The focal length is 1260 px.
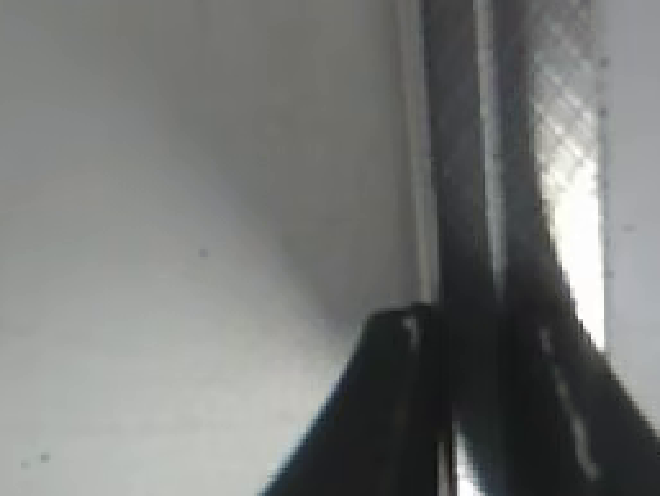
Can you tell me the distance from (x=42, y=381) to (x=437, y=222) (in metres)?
0.04

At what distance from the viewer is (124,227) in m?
0.11

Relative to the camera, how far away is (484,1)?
104 mm

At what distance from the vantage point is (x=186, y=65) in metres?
0.11

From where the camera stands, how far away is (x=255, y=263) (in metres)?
0.12

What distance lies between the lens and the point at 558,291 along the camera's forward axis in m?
0.12

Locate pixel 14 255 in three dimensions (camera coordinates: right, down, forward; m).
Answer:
(-0.027, 0.000, 0.114)

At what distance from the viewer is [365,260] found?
0.382 ft

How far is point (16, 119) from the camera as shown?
0.355 ft

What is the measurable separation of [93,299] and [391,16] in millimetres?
37

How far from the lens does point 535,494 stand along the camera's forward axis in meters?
0.10

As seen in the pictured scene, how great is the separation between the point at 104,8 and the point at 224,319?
0.101 feet

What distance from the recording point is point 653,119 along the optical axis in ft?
0.36

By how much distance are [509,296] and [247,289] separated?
24mm

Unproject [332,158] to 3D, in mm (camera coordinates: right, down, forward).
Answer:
(0, -8, 112)

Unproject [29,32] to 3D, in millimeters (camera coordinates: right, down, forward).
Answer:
(-25, -18, 105)
